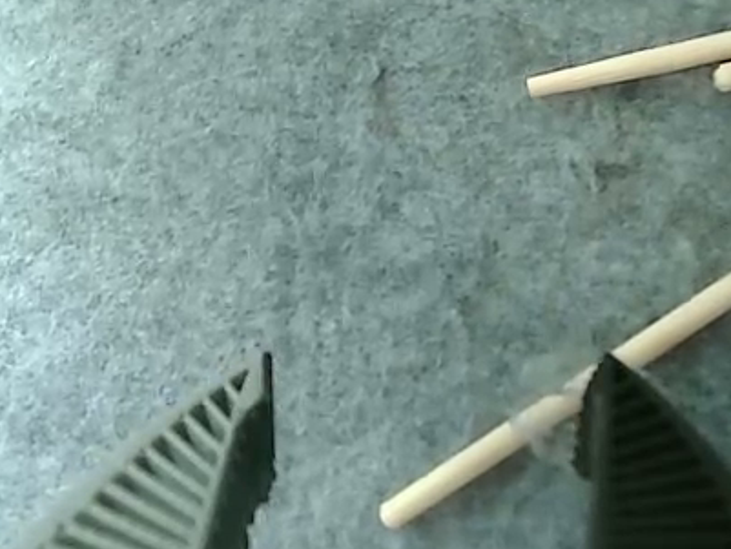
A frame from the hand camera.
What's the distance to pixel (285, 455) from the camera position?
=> Looks like 183 mm.
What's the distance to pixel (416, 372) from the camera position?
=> Looks like 179 mm.
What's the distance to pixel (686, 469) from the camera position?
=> Looks like 102 mm.
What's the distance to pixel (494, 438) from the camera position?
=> Looks like 168 mm.
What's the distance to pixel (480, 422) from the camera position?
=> Looks like 172 mm.
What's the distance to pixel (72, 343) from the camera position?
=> Looks like 208 mm.
